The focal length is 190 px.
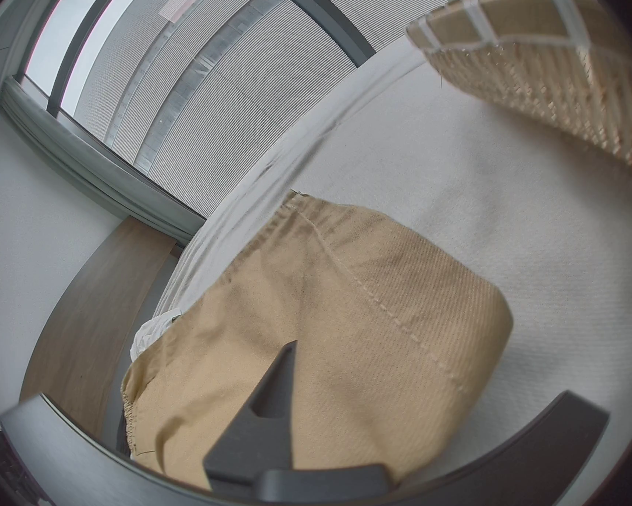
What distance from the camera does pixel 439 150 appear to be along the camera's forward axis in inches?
4.33

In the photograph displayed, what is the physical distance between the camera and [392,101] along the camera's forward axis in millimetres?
202

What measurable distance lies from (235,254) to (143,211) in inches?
45.38

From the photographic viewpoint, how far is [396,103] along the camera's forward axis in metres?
0.190

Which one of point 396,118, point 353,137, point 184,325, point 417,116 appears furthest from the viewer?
point 184,325

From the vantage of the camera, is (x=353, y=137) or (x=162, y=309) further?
(x=162, y=309)

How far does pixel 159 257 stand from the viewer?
3.162ft

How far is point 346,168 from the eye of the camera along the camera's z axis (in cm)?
18.9

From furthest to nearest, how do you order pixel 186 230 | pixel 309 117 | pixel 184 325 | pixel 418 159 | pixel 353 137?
pixel 186 230 > pixel 309 117 > pixel 184 325 > pixel 353 137 > pixel 418 159

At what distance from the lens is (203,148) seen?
886 millimetres

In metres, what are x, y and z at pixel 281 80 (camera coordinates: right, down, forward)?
(-0.167, -0.885, 0.750)

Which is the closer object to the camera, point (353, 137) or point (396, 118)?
point (396, 118)

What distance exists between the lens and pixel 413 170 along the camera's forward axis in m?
0.120

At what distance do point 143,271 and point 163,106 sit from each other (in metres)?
0.943

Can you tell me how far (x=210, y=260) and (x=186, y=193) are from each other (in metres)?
0.948

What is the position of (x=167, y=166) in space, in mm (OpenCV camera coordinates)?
(-900, -525, 891)

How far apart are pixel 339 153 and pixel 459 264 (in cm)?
19.6

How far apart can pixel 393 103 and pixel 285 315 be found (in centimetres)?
27.4

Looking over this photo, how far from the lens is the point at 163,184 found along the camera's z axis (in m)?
0.952

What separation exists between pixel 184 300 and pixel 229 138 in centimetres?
90.8

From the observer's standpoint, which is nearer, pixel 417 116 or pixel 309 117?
pixel 417 116

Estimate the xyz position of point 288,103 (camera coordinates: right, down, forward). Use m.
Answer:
(-0.134, -0.785, 0.830)

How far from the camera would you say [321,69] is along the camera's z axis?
0.744 meters
